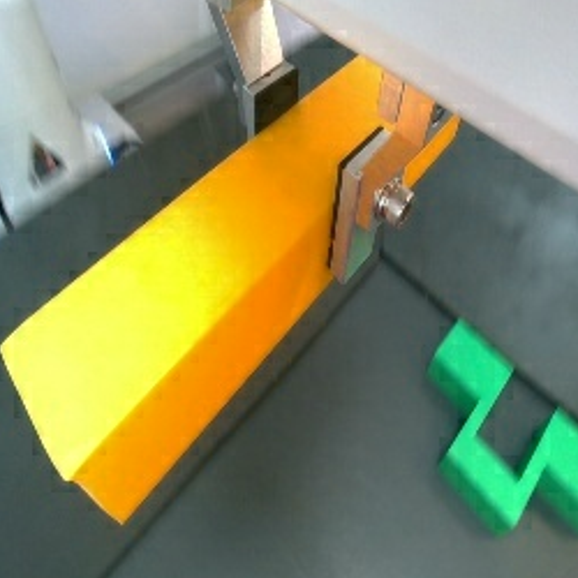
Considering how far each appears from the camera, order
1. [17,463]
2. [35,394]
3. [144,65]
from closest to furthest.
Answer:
[35,394], [17,463], [144,65]

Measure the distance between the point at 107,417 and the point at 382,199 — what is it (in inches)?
3.73

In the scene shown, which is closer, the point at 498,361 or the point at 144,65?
the point at 498,361

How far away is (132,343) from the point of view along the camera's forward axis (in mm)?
104

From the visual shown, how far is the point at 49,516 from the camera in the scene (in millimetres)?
262

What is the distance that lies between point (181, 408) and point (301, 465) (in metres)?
0.244

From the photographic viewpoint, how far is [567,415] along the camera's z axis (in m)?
0.357

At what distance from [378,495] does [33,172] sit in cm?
40.1

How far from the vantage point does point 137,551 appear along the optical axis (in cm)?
29.9

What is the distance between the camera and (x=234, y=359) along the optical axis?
0.411 feet

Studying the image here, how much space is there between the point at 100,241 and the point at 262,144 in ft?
0.624

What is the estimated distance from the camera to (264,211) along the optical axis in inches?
4.97

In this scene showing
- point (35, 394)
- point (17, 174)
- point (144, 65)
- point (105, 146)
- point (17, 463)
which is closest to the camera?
point (35, 394)

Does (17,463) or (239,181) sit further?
(17,463)

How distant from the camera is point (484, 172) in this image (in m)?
0.371

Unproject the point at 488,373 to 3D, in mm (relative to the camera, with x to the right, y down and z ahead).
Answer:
(192, 61, 346)

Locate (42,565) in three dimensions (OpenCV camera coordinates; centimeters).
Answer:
(-18.0, 15.2, 26.0)

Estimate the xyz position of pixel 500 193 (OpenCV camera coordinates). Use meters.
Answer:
(0.213, -0.073, 0.365)

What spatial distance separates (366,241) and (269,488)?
239 mm

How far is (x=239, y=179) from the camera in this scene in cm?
13.4

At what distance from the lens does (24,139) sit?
0.334m

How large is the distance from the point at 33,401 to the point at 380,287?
0.384 meters
